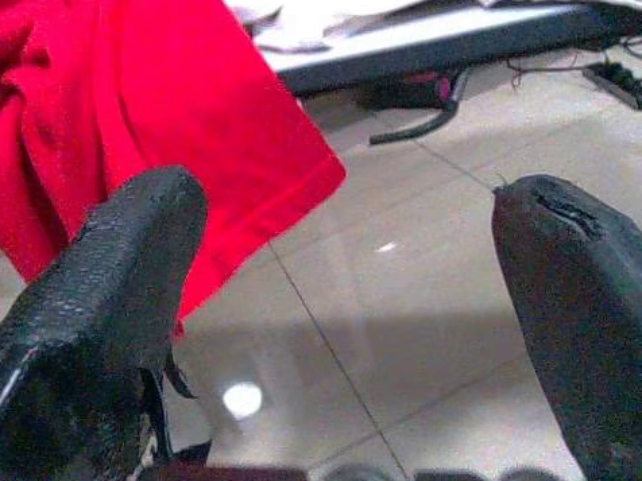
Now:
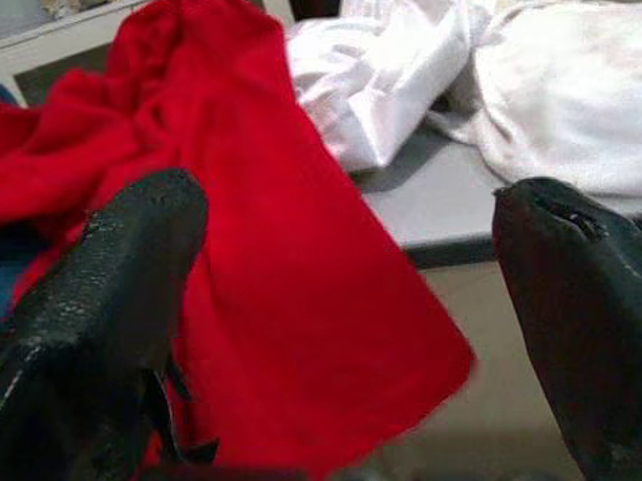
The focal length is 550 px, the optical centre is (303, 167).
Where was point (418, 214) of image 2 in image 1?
[299, 54]
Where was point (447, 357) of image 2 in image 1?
[322, 172]
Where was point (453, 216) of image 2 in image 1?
[326, 51]
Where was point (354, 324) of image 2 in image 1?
[241, 141]
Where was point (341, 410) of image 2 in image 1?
[233, 213]
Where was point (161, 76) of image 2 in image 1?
out of view
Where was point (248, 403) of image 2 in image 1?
hidden
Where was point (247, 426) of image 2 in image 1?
hidden
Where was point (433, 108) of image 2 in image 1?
out of view
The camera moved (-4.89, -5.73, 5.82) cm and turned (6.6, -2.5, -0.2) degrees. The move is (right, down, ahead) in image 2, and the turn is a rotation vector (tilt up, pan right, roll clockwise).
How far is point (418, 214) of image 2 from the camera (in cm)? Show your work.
In image 1: (299, 54)
Lens distortion: small
With the camera's turn undone = (299, 54) rotated by (-6.6, 2.5, 0.2) degrees = (323, 119)
Parallax in x = 323 - 418 = -95 px
Pixels from centre = 323 - 303 = 20 px
Depth = (focal length * move right - pixels from centre * move ahead) / parallax = (550 * (-4.89) - 20 * 5.82) / (-95) = (-2689.5 - 116.4) / (-95) = -2805.9 / (-95) = 29.5 cm
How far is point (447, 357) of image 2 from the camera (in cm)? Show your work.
In image 1: (322, 172)
Lens distortion: small
With the camera's turn undone = (322, 172) rotated by (-6.6, 2.5, 0.2) degrees = (346, 236)
Parallax in y = 236 - 357 = -121 px
Pixels from centre = 236 - 167 = 69 px
Depth = (focal length * move down - pixels from centre * move ahead) / parallax = (550 * (-5.73) - 69 * 5.82) / (-121) = (-3151.5 - 401.58) / (-121) = -3553.08 / (-121) = 29.4 cm
